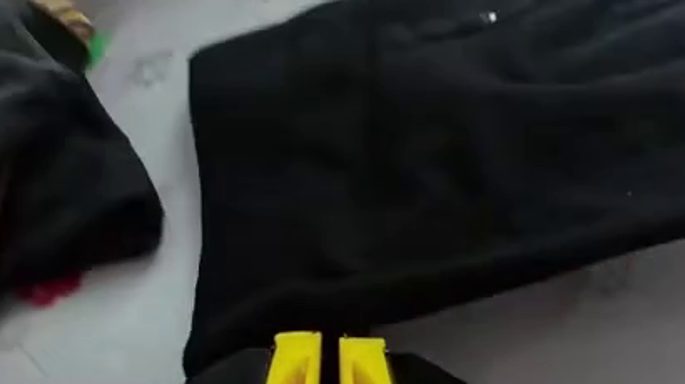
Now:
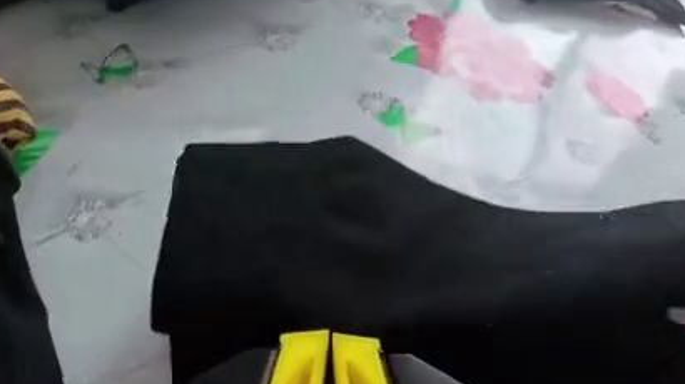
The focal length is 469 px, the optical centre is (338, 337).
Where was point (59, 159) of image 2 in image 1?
[118, 46]
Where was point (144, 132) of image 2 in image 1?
[184, 4]
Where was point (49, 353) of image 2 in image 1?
[134, 158]
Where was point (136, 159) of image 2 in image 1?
[182, 22]
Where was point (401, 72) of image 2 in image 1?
out of view
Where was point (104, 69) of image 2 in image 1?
out of view
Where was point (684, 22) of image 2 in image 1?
out of view
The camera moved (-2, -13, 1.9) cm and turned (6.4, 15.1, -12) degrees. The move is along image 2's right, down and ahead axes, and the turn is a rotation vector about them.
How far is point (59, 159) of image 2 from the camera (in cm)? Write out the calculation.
Same point in image 1: (118, 46)
Lens distortion: too large to triangulate
Depth ≈ 28.9 cm
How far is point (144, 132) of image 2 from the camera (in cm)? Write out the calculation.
Same point in image 1: (184, 4)
Lens distortion: too large to triangulate
Depth ≈ 30.5 cm
